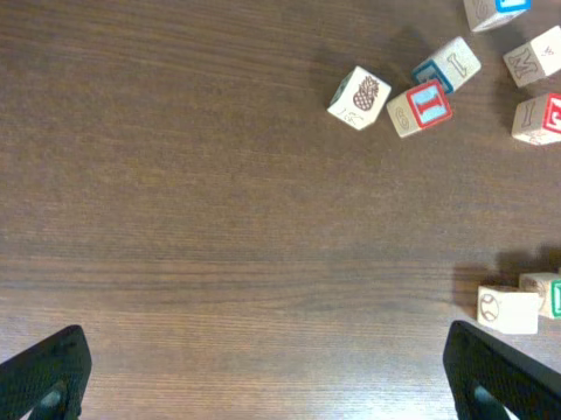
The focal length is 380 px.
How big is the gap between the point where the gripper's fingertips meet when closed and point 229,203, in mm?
196

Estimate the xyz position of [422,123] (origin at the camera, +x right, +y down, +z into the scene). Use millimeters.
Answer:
(104, -64, 282)

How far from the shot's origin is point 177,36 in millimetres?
280

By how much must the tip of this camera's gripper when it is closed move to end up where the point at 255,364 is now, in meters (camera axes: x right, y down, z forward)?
(-0.015, 0.083, 0.189)

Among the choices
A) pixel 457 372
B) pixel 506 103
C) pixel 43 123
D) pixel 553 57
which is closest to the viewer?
pixel 457 372

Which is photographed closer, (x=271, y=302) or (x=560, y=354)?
(x=271, y=302)

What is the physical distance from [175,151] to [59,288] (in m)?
0.13

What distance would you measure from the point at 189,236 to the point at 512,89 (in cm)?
30.1

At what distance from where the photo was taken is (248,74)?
289mm

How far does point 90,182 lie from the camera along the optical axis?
26.6 cm

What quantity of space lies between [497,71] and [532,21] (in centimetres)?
6.0

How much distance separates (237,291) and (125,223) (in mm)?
95

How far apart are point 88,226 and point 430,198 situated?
0.27 metres

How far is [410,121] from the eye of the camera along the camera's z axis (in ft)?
0.94

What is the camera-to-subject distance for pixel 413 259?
0.31 meters

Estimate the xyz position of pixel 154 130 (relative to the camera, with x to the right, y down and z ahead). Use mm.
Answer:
(-92, -59, 275)

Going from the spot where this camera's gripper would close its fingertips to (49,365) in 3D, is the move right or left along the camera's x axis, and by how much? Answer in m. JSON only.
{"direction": "left", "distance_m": 0.044}

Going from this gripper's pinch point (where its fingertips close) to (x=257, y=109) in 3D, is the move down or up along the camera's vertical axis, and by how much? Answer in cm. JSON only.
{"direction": "up", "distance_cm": 11.1}

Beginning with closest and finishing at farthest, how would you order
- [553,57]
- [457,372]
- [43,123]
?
[457,372], [43,123], [553,57]

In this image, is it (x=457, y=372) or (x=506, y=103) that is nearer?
(x=457, y=372)

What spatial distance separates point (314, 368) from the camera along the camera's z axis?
0.961ft

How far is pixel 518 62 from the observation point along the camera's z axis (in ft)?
1.04

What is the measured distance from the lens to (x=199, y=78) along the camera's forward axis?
0.926 feet

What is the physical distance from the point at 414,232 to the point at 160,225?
0.20 meters

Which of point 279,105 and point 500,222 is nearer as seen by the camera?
point 279,105

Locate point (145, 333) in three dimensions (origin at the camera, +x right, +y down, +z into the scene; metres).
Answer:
(-0.097, 0.089, 0.270)

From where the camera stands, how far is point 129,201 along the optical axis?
0.27m
